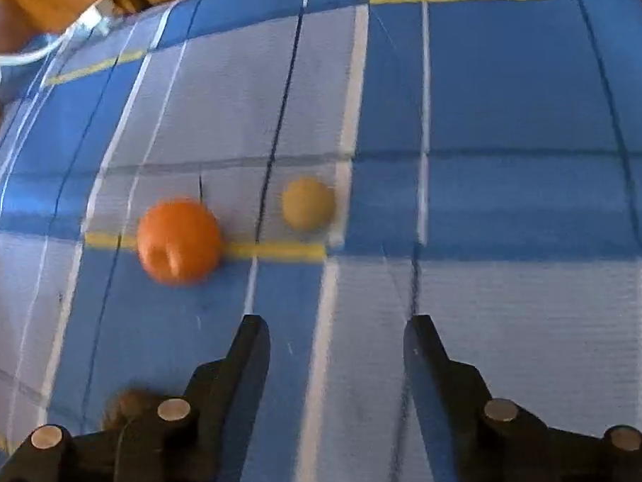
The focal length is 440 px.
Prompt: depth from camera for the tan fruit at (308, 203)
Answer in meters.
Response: 0.188

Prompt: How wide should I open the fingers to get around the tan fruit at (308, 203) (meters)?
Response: 0.025

